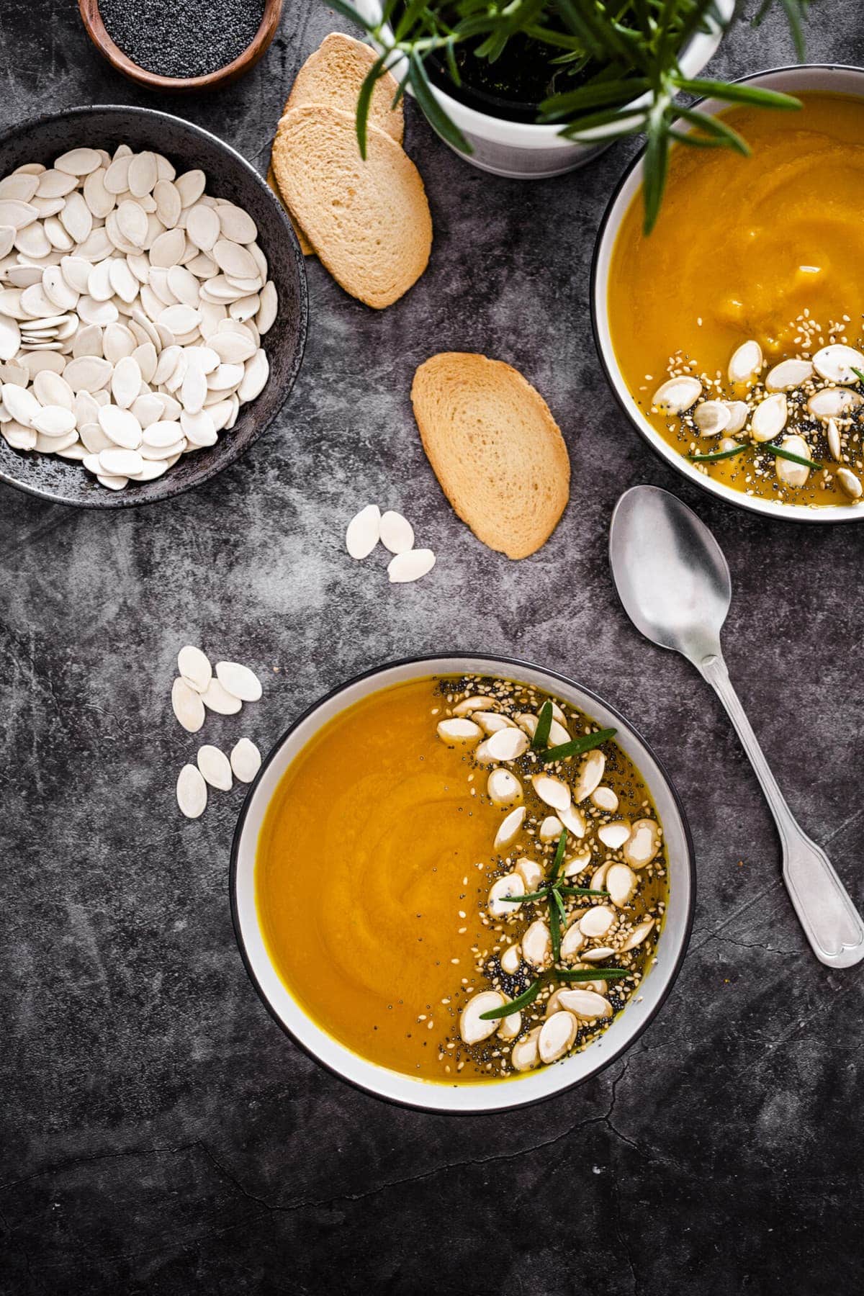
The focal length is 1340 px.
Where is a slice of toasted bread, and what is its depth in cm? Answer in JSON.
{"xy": [494, 450], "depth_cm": 48.2}
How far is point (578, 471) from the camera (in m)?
0.486
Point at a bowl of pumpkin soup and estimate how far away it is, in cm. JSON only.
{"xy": [464, 881], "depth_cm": 48.0}
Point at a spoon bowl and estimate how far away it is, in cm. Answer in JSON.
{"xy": [669, 572], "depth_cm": 48.3}
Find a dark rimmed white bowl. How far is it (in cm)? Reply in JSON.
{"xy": [479, 1090], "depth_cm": 47.4}
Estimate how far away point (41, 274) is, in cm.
46.1
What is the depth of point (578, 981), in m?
0.473
